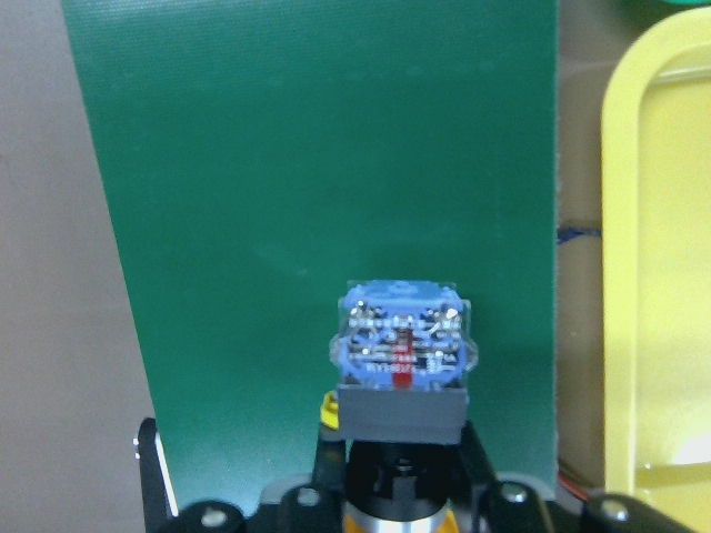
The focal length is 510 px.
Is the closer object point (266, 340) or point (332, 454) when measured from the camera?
point (332, 454)

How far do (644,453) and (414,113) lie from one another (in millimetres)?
229

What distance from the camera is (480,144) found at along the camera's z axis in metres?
0.164

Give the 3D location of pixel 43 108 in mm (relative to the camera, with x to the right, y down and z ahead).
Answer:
(-143, -70, 229)

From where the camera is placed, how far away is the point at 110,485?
0.283 metres

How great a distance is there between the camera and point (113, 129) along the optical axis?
162 mm

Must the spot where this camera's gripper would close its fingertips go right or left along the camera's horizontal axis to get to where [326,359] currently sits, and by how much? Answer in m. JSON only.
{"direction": "left", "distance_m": 0.024}

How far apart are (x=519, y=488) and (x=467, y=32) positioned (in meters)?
0.127

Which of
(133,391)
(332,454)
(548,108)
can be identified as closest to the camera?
(332,454)

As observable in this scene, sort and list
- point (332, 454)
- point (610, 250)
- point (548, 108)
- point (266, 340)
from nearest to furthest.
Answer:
1. point (332, 454)
2. point (548, 108)
3. point (266, 340)
4. point (610, 250)

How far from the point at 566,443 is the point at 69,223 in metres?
0.275

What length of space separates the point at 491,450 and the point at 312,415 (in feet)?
0.226

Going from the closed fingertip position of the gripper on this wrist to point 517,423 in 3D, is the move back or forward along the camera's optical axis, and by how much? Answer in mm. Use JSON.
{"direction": "forward", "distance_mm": 32}

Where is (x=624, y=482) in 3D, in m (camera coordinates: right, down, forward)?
(0.127, 0.106, 0.247)

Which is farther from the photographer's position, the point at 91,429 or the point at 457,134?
the point at 91,429

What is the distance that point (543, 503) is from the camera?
0.367 ft

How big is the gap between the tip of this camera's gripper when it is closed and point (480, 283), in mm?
63

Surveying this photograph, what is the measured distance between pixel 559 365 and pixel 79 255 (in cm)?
24.4

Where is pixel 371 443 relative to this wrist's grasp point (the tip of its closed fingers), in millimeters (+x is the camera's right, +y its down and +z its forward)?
(-8, -10, -18)

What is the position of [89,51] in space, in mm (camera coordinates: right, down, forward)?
(-83, -64, 156)

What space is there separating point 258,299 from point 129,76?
0.081 meters

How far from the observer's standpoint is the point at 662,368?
26.0 centimetres

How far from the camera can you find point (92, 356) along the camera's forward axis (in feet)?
0.860

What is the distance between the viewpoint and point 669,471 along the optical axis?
0.904ft

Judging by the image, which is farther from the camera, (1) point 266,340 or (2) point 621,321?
(2) point 621,321

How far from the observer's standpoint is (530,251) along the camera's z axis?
17.3 cm

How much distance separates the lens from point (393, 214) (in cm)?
17.0
